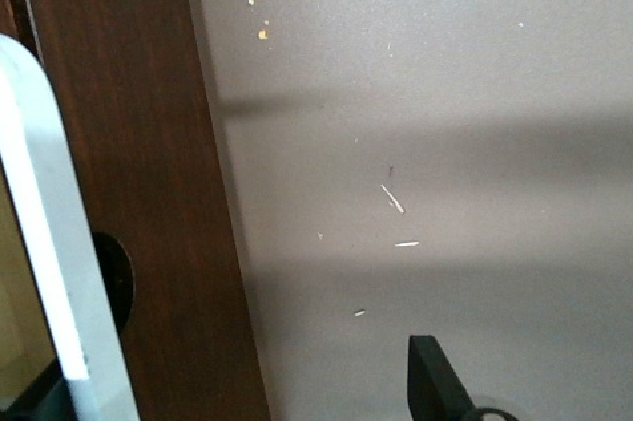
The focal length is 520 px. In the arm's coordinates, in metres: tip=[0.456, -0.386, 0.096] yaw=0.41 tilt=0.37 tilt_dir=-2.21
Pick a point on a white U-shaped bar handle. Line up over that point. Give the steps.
White U-shaped bar handle: pixel (7, 75)
Spot straight below the gripper: (334, 224)
Error right in the picture ≈ -0.035 m
Error up in the picture ≈ 0.092 m
Picture right, in the arm's axes = (cos(yaw), sin(yaw)) = (cos(0.41), sin(0.41)) = (0.917, 0.399)
Picture up, in the arm's axes = (-sin(yaw), cos(yaw)) = (-0.399, 0.917)
Move = error right × picture right + error up × picture up = -0.035 × (0.917, 0.399) + 0.092 × (-0.399, 0.917) = (-0.069, 0.070) m
New position = tip + move = (0.456, -0.386) + (-0.069, 0.070) = (0.387, -0.316) m
Distance to move = √((-0.069)² + 0.070²) = 0.098 m
Lined up before moving (within 0.02 m)? 0.098 ≥ 0.02, so no
